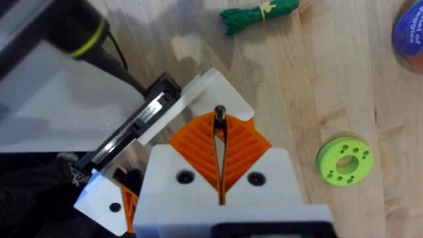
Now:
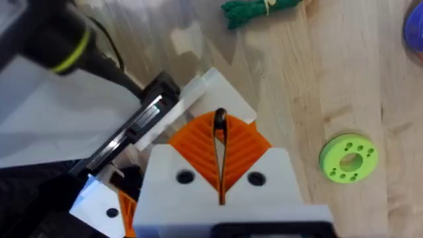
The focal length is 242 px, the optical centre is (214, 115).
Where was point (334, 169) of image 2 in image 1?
[331, 171]
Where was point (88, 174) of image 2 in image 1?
[93, 170]
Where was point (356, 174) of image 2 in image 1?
[353, 176]
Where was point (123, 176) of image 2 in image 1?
[125, 173]
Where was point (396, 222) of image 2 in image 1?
[394, 225]
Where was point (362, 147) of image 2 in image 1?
[357, 149]
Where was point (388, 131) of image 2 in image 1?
[382, 134]
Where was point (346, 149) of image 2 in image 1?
[341, 152]
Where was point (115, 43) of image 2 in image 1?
[118, 49]
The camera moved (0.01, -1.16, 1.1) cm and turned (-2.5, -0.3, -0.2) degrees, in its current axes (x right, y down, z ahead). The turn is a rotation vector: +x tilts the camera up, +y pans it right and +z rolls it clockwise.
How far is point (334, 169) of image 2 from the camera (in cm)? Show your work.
Same point in image 1: (331, 171)
Lens distortion: small
With the camera's turn undone = (331, 171) rotated by (2.5, 0.3, 0.2) degrees = (331, 161)
Shift in y = 161 − 169 = -8 px, too small to triangulate
Depth ≈ 39.9 cm
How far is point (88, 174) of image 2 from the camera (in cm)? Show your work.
Same point in image 1: (93, 170)
Lens distortion: small
With the camera's turn undone = (93, 170) rotated by (2.5, 0.3, 0.2) degrees = (95, 158)
Shift in y = 158 − 174 = -16 px
Pixels from centre = 158 − 115 = 43 px
Depth = (focal length × move down − pixels from centre × move ahead) / shift = (242 × (-1.16) − 43 × 1.1) / (-16) = (-280.72 − 47.3) / (-16) = -328.02 / (-16) = 20.5 cm
